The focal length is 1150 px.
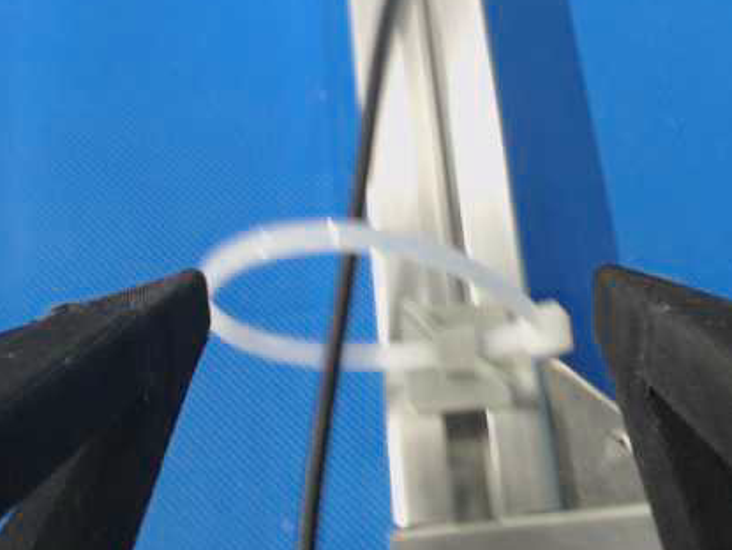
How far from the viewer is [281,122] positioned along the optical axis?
28.1 centimetres

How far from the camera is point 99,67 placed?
296 millimetres

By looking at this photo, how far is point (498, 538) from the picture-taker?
20.1 cm

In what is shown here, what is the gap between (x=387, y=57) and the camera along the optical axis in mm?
252

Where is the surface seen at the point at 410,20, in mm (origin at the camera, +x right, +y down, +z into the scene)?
(10, -57, 256)

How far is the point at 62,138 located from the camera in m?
0.29

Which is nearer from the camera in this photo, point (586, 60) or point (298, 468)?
point (298, 468)

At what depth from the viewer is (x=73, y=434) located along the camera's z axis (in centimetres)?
10.7

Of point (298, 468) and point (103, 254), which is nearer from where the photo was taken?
point (298, 468)

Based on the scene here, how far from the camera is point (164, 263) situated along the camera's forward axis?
26.7 centimetres

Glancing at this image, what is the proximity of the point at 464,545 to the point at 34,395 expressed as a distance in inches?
4.70

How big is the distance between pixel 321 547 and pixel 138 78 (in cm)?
13.0

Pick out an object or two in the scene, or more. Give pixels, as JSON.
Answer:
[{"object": "wire", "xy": [339, 339]}]

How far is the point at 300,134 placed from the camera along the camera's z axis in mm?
278

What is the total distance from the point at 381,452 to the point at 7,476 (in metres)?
0.15

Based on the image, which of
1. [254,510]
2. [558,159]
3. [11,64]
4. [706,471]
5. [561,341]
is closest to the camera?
[706,471]

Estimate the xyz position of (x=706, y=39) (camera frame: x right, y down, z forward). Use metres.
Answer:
(0.083, -0.057, 0.274)

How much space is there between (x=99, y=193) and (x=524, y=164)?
10.2cm
